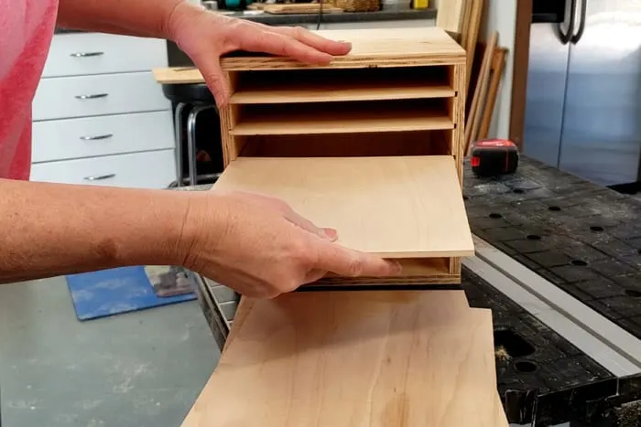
Operator: Find out if the birch plywood panel at (368, 199) is farther than 300 cm from the camera
Format: JSON
Robot: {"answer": false}
Operator: Using depth, how far is the tape measure at (494, 157) from the cabinet top panel at (368, 50), in cm? Format: JSON
Robot: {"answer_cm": 46}
Operator: Depth of the surface at (7, 107) from the viewer, in cm? Format: JSON
Robot: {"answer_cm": 121}
Operator: Is it the surface at (146, 241) or the cabinet top panel at (368, 50) that's farther from the camera? Format: JSON
Robot: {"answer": "cabinet top panel at (368, 50)"}
